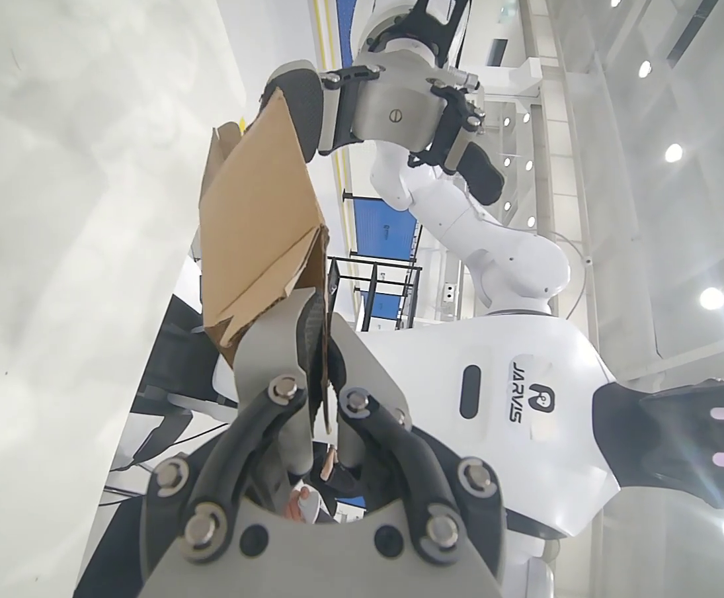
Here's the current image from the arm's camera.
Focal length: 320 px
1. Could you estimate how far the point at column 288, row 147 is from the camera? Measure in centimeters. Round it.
12 cm
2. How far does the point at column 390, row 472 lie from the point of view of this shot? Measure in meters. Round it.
0.07 m
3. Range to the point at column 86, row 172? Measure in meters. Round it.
0.29 m
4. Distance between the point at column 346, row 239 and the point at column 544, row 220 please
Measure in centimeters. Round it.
299 cm
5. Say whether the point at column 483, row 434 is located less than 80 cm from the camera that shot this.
Yes
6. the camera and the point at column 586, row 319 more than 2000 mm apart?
Yes
